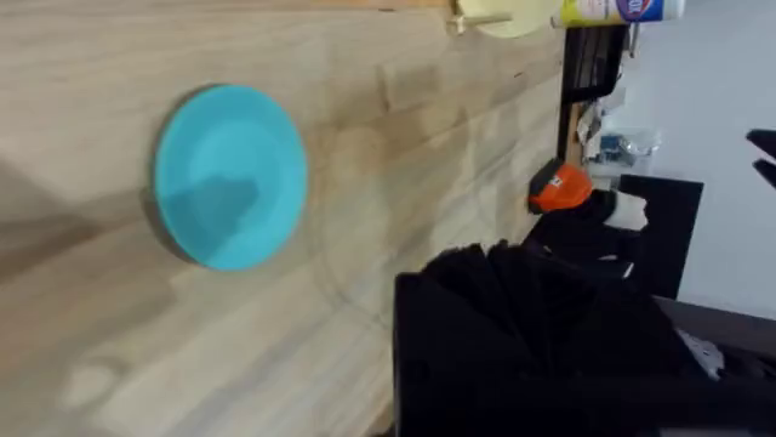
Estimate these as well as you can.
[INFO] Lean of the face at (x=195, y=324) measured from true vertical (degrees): 90
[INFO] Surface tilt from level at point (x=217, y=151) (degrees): 2
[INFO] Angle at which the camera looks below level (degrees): 31
